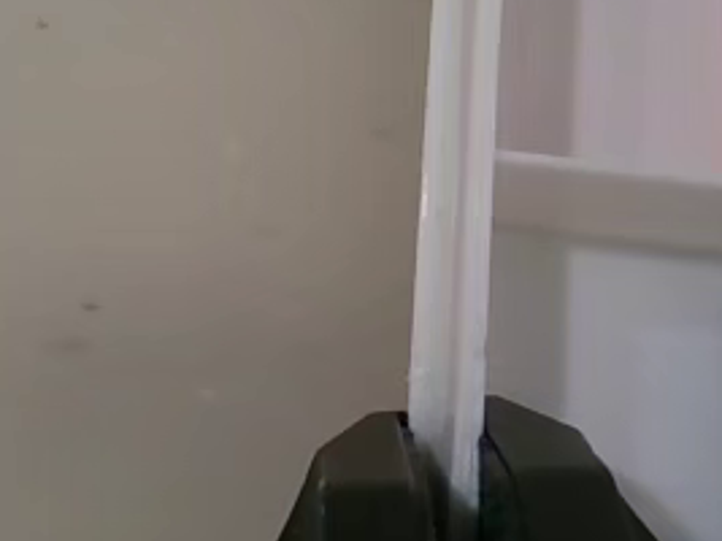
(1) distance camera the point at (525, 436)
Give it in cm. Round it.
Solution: About 8 cm.
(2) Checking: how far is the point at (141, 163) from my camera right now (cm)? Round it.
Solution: It's roughly 12 cm from the lens.
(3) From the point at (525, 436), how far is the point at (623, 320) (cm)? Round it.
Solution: 4 cm or so.
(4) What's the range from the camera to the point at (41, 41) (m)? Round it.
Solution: Roughly 0.12 m.
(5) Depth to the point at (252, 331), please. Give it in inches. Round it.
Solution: The point at (252, 331) sits about 4 in away.
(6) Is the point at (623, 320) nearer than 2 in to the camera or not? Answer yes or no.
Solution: No
